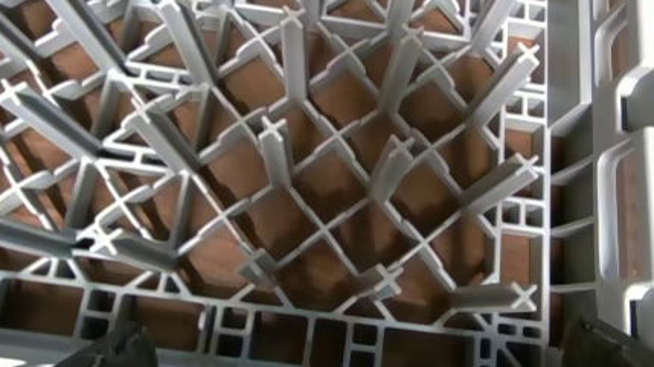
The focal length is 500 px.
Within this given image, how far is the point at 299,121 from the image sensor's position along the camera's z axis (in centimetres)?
29.6

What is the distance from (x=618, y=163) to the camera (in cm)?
23.1

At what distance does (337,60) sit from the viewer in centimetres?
29.2

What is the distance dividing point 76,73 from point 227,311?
17.1cm

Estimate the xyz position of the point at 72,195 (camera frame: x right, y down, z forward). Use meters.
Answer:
(-0.138, 0.006, 0.277)

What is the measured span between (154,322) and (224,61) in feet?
0.51

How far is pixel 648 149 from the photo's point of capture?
200 millimetres

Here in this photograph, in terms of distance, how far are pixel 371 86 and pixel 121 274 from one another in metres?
0.17

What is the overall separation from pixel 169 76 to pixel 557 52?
232 millimetres

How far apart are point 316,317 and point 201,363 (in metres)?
0.06

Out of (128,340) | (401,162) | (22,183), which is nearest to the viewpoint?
(128,340)

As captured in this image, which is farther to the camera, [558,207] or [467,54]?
[467,54]

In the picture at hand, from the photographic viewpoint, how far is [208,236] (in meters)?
0.28

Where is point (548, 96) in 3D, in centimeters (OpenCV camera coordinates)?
(13.6, -5.3, 29.5)

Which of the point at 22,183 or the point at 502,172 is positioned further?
the point at 22,183

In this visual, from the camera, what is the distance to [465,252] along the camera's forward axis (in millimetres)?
280

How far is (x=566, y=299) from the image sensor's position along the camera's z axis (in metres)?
0.26

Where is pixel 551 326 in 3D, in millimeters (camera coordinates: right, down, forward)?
(122, 78, 263)

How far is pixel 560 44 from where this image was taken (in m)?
0.29

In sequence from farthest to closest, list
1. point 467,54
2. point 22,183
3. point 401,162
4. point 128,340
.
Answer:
point 467,54
point 22,183
point 401,162
point 128,340

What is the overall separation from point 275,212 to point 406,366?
109 millimetres

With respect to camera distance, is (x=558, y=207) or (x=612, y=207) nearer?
(x=612, y=207)

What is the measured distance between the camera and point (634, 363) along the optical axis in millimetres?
72
